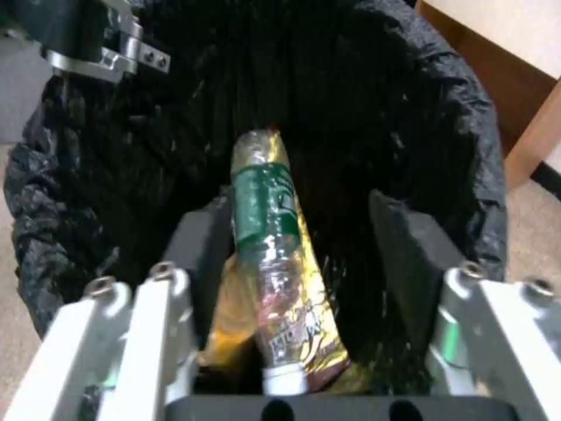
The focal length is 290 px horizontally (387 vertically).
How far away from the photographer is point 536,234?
2.488 ft

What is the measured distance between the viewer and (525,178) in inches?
34.85

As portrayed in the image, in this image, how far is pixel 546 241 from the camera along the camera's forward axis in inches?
29.50

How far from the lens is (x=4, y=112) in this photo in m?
0.561

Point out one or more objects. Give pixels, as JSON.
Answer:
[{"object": "gold wrapper", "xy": [304, 335]}, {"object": "green label", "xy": [260, 210]}, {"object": "clear bottle", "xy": [265, 245]}]

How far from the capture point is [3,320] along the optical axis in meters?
0.412

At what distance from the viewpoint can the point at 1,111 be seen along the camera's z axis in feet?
1.815

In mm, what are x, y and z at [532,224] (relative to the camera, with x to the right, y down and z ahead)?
(687, 26, 782)

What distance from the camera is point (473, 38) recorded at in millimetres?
814

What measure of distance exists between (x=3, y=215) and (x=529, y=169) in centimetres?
129.2

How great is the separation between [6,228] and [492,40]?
1045mm

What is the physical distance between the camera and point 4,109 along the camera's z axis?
55.9 centimetres

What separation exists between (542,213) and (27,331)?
1.196m

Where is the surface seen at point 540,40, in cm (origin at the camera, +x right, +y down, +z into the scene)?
(54.9, -27.2, 60.7)
